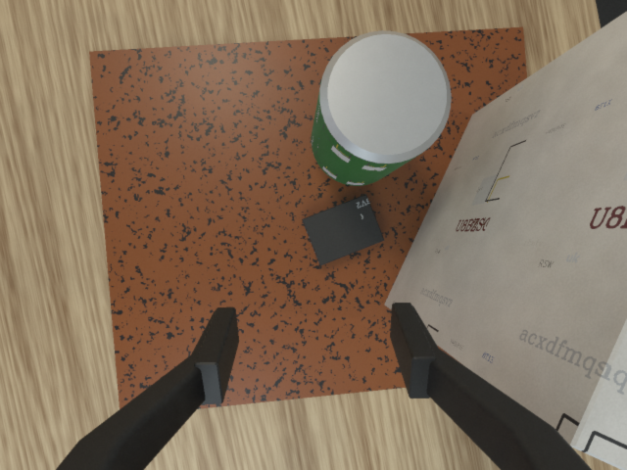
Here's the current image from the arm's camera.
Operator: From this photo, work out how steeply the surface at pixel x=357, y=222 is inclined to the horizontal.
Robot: approximately 0 degrees
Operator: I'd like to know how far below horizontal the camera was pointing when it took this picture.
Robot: approximately 87 degrees
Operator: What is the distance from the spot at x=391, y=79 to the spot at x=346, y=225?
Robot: approximately 126 millimetres
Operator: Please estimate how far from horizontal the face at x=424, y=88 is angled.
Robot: approximately 0 degrees
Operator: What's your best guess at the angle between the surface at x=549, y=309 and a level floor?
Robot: approximately 90 degrees
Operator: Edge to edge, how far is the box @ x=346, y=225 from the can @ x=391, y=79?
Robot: approximately 8 millimetres
